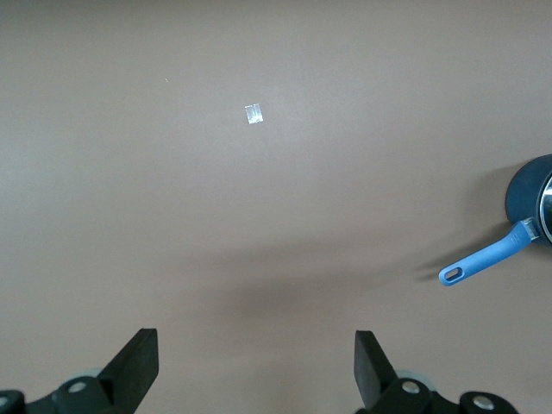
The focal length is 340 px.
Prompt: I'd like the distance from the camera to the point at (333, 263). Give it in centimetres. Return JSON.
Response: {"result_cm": 59.7}

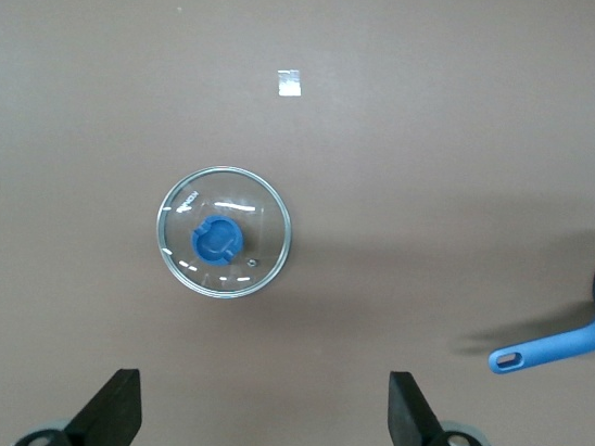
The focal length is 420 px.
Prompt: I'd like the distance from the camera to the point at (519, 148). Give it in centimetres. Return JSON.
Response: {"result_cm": 51.9}

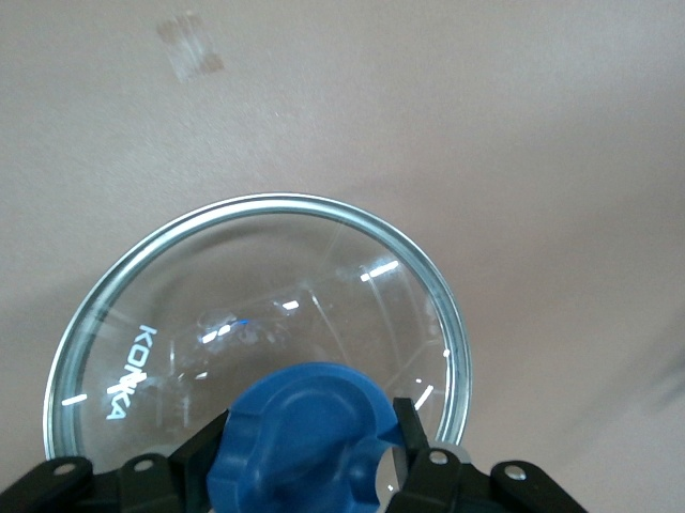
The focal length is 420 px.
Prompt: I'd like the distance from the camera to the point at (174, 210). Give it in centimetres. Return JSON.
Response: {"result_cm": 21.3}

